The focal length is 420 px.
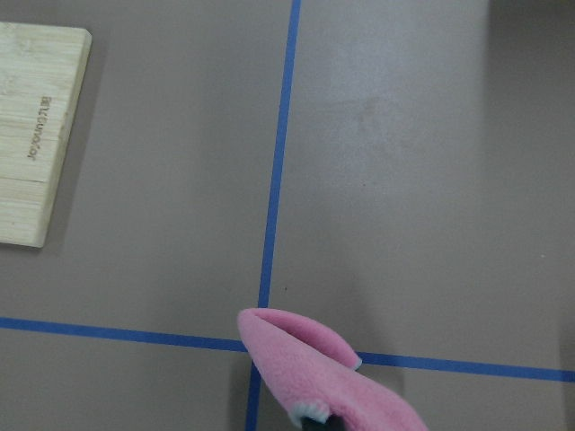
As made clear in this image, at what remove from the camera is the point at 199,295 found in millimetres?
407

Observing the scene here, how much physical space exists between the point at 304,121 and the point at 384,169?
9.8cm

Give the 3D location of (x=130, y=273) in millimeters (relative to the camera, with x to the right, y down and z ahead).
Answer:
(-157, 59, 413)

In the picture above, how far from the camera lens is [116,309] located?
1.335ft

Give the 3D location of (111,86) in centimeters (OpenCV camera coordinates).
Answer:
(-19.3, -14.0, 45.4)

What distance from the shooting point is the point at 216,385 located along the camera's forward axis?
1.277 ft

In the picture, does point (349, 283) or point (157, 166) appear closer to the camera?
point (349, 283)

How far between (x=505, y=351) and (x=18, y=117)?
0.539 m

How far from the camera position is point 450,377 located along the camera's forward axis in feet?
1.256

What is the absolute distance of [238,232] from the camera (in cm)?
41.8

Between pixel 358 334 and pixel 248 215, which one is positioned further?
pixel 248 215

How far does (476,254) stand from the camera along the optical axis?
404mm

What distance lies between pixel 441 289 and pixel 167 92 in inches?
13.74

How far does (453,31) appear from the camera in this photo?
0.453 metres

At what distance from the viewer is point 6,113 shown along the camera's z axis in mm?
436

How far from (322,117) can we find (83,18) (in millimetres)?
298

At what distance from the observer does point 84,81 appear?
0.457 metres

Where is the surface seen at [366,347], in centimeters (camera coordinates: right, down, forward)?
(7.3, 12.5, 39.1)

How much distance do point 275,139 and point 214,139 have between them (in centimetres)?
6.5

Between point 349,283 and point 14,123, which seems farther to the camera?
point 14,123

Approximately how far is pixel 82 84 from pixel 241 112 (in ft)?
0.590
